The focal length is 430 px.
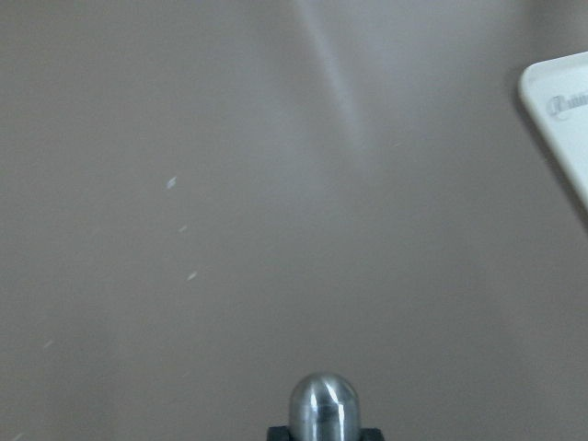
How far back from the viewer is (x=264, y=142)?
0.377 meters

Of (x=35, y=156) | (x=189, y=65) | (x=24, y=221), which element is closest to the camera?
(x=24, y=221)

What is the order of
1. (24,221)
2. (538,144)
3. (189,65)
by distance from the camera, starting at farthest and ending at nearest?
(538,144)
(189,65)
(24,221)

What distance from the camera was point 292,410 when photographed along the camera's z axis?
0.514 ft

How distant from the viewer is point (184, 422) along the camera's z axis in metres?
0.275

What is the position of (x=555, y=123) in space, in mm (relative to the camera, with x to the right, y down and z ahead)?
(268, -99, 438)

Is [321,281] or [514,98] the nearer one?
[321,281]

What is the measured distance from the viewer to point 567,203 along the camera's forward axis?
41.8cm

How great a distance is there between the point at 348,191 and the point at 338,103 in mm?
99

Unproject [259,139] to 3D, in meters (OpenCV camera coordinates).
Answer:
(-0.031, -0.072, 0.380)

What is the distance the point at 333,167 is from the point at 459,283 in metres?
0.147

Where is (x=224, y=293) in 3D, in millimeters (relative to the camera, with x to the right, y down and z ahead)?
(-52, 54, 315)

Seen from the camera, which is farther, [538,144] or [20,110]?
[538,144]

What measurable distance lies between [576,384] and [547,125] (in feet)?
0.819

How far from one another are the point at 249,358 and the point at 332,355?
0.061 m

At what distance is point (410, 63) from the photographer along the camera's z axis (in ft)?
1.492

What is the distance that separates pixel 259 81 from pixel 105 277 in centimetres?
22.8

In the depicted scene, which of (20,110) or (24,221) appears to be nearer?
(24,221)

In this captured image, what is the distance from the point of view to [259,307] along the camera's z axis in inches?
12.46

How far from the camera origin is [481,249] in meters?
0.376

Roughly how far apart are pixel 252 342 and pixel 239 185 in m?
0.127

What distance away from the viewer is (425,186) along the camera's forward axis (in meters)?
0.400

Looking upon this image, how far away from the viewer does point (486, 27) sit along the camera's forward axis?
19.94 inches
